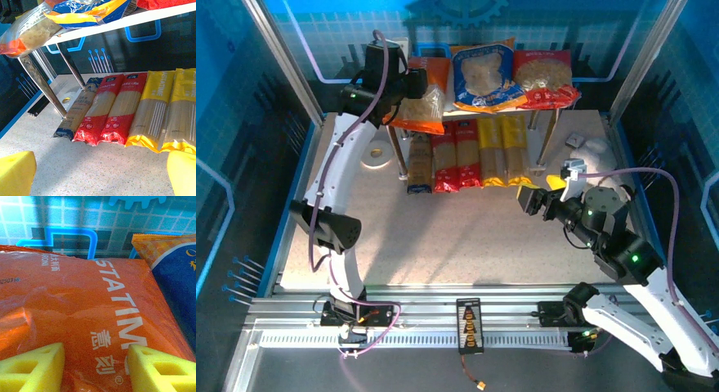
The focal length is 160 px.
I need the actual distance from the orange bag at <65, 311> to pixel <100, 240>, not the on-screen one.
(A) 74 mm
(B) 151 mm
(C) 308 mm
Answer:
C
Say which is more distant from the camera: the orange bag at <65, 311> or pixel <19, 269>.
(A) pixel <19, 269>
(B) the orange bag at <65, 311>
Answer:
A
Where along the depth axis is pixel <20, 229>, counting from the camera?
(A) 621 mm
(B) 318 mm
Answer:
B
